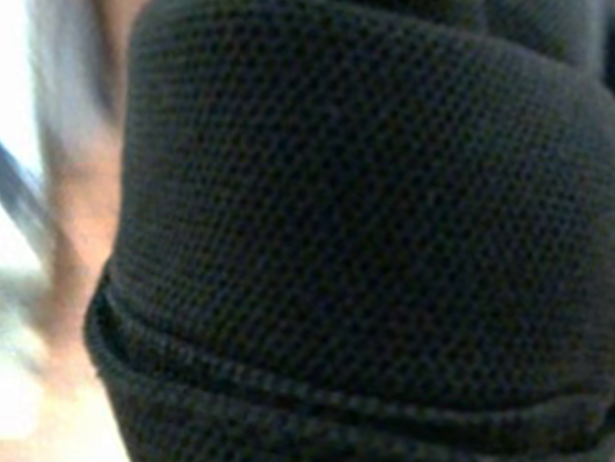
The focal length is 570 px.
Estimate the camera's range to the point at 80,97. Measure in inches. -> 6.9 in.
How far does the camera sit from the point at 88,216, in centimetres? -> 19.6 cm.
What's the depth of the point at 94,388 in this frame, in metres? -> 0.196 m.
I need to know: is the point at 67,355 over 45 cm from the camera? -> No.
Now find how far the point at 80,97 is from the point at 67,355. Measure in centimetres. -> 8.4 cm.
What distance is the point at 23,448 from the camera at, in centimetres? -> 19.5 cm.
